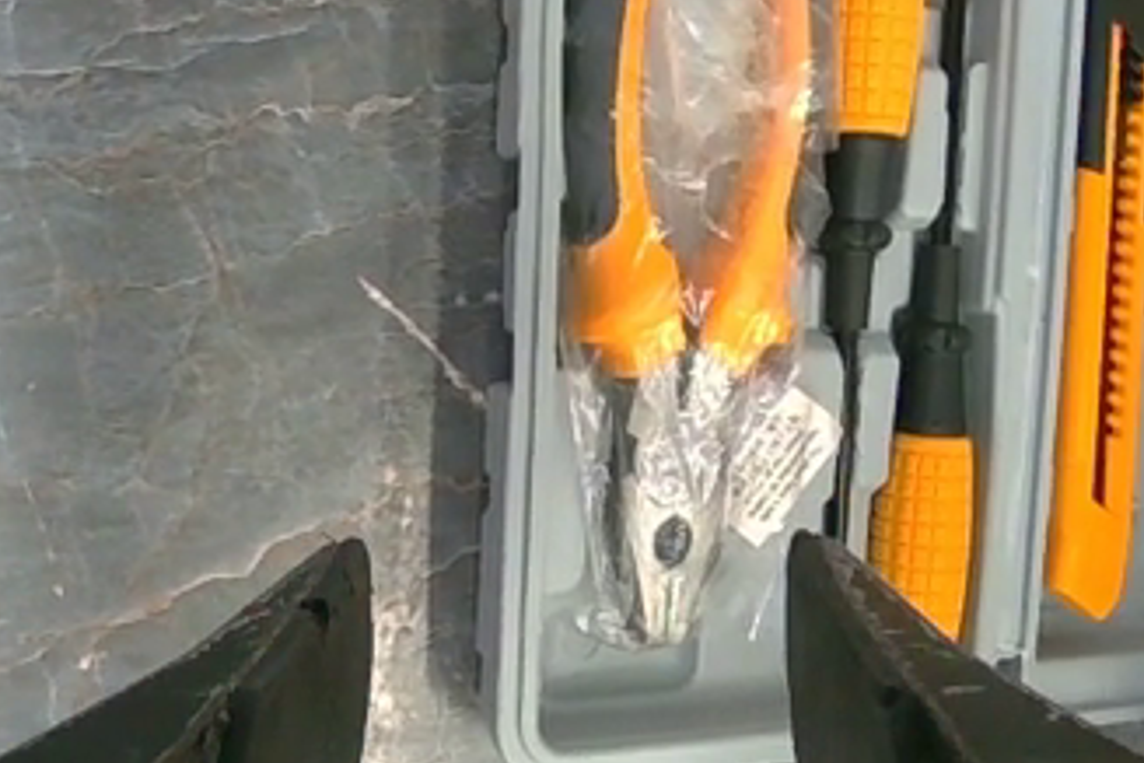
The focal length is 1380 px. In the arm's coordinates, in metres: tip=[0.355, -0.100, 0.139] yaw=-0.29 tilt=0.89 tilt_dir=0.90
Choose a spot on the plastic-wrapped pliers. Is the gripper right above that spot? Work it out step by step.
Plastic-wrapped pliers: at (669, 379)
Spot straight below the gripper: (310, 469)
Gap right in the picture ≈ 0.066 m
Gap up in the picture ≈ 0.017 m
Picture right, in the arm's axes = (cos(yaw), sin(yaw)) = (cos(-0.29), sin(-0.29)) = (0.958, -0.286)
Picture up, in the arm's axes = (-sin(yaw), cos(yaw)) = (0.286, 0.958)
Move = gap right · picture right + gap up · picture up = 0.066 · (0.958, -0.286) + 0.017 · (0.286, 0.958) = (0.068, -0.003) m
New position = tip + move = (0.355, -0.100) + (0.068, -0.003) = (0.423, -0.103) m
Distance to move = √(0.068² + (-0.003)²) = 0.068 m
Lined up (within 0.02 m)? 0.068 ≥ 0.02, so no
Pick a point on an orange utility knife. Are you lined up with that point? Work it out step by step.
Orange utility knife: at (1121, 57)
Spot straight below the gripper: (310, 469)
Gap right in the picture ≈ 0.180 m
Gap up in the picture ≈ 0.087 m
Picture right, in the arm's axes = (cos(yaw), sin(yaw)) = (cos(-0.29), sin(-0.29)) = (0.958, -0.286)
Picture up, in the arm's axes = (-sin(yaw), cos(yaw)) = (0.286, 0.958)
Move = gap right · picture right + gap up · picture up = 0.180 · (0.958, -0.286) + 0.087 · (0.286, 0.958) = (0.197, 0.032) m
New position = tip + move = (0.355, -0.100) + (0.197, 0.032) = (0.552, -0.068) m
Distance to move = √(0.197² + 0.032²) = 0.200 m
Lined up (within 0.02 m)? 0.200 ≥ 0.02, so no
